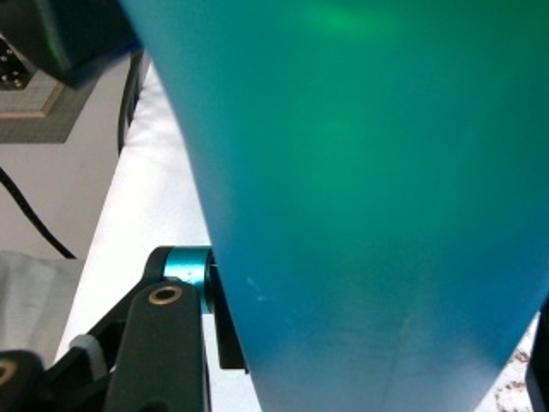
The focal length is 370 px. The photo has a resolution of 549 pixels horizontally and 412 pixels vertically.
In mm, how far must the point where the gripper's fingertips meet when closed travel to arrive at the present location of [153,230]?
170

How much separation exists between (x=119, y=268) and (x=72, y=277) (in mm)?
179

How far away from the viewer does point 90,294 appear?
228 mm

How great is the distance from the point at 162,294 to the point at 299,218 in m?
0.04

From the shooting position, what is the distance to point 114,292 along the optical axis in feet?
0.74

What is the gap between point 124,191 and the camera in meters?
0.27

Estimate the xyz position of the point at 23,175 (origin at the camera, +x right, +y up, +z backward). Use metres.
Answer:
(-0.817, 0.098, -1.297)

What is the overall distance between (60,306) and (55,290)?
1.9 cm

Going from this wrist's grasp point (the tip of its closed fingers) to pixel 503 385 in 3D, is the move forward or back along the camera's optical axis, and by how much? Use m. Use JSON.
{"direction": "forward", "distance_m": 0.062}

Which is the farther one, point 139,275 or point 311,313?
point 139,275

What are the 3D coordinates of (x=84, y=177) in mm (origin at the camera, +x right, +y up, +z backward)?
(-610, 92, -1269)

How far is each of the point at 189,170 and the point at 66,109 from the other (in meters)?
1.46

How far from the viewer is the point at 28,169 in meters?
1.32

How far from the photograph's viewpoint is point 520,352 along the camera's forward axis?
18.0 cm

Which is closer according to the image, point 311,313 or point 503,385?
point 311,313

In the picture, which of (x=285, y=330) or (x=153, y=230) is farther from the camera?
(x=153, y=230)

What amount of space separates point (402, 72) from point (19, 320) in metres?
0.40

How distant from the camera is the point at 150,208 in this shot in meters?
0.26

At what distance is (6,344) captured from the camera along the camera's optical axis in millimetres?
328

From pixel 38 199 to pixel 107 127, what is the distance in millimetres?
342

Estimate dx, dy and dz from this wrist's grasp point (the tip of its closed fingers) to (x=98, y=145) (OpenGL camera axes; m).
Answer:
(-0.626, 0.218, -1.245)

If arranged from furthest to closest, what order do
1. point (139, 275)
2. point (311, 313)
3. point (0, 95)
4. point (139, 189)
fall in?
1. point (0, 95)
2. point (139, 189)
3. point (139, 275)
4. point (311, 313)

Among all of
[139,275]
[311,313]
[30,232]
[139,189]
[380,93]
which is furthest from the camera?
[30,232]

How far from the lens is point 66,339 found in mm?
214

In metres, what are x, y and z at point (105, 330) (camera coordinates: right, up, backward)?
(-0.032, -0.024, -0.075)

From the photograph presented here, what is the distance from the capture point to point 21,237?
1.14 meters

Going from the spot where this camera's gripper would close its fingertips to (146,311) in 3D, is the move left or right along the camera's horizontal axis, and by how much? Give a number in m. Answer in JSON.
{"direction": "left", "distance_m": 0.042}
